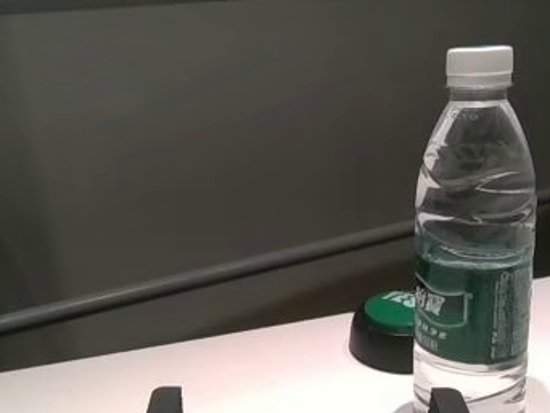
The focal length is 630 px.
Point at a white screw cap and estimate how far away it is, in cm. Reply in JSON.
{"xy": [473, 66], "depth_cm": 30.0}
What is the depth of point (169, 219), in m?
0.95
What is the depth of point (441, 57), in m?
1.08
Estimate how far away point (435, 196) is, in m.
0.32
